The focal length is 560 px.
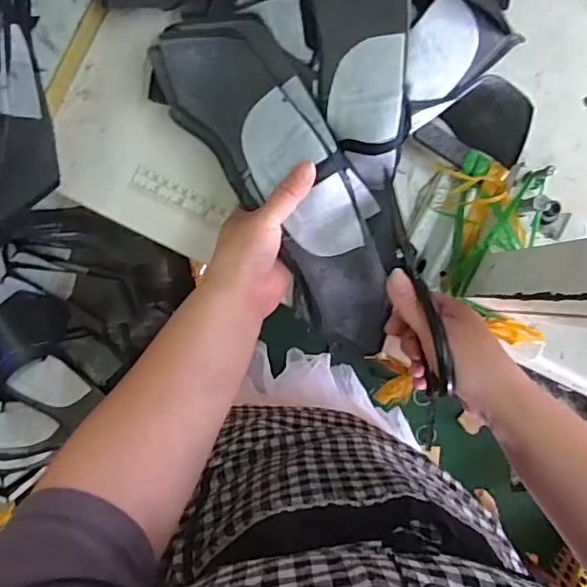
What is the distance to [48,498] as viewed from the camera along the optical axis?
0.322 metres

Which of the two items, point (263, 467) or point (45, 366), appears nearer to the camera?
point (263, 467)

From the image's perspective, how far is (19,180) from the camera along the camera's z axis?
18.52 inches

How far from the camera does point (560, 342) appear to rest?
51.3cm

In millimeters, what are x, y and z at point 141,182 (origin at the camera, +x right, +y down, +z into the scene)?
(-144, -106, 527)

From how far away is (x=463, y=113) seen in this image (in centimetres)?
52.7

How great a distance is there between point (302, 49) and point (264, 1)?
0.052 meters

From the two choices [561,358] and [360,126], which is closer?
[360,126]

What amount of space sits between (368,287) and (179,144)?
0.223 m

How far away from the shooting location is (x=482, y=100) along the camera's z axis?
51.2 centimetres

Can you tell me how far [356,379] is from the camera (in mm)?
999

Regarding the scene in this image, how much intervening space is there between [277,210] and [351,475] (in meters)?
0.211

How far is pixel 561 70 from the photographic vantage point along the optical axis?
1.844ft

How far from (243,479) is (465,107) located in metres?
0.391

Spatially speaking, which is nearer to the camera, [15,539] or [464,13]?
[15,539]

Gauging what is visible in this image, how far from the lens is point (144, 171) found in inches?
20.76

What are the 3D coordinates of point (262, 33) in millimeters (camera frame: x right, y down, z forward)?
(-26, -214, 460)

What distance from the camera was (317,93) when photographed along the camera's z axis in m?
0.461

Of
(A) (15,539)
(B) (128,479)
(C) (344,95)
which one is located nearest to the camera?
(A) (15,539)

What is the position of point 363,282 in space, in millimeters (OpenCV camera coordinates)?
(63, -10, 504)

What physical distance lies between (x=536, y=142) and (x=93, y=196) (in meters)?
0.441

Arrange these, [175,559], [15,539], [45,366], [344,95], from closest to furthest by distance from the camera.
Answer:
[15,539] → [175,559] → [344,95] → [45,366]

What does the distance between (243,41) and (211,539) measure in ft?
1.290
